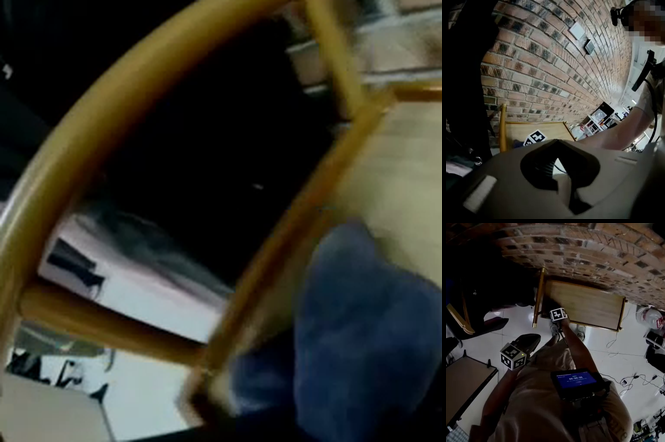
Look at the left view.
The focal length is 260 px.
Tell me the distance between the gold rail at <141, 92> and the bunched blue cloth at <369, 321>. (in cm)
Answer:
13 cm
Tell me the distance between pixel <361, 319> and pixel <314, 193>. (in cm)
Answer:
11 cm
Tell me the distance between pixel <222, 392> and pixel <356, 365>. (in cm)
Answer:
10 cm
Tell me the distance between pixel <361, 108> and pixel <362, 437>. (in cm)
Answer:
21 cm
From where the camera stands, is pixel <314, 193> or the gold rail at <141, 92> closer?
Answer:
the gold rail at <141, 92>
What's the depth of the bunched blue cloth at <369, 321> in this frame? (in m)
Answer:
0.08 m
